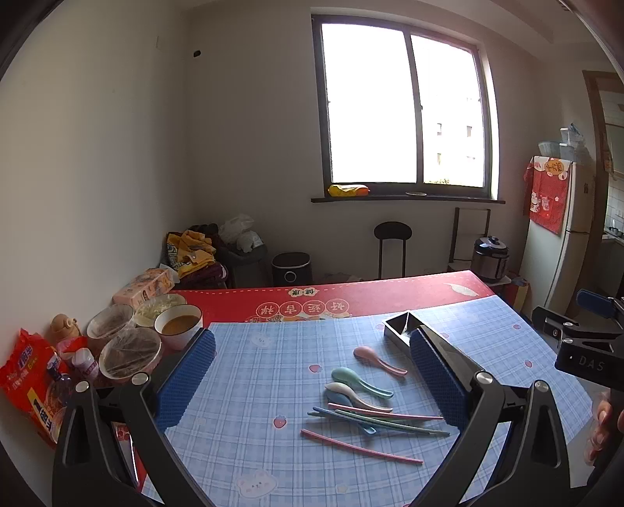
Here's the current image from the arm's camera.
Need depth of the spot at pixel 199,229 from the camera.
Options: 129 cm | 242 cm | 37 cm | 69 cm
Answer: 129 cm
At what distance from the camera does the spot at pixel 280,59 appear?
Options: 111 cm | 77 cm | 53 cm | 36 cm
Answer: 111 cm
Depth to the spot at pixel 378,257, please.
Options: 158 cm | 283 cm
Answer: 158 cm
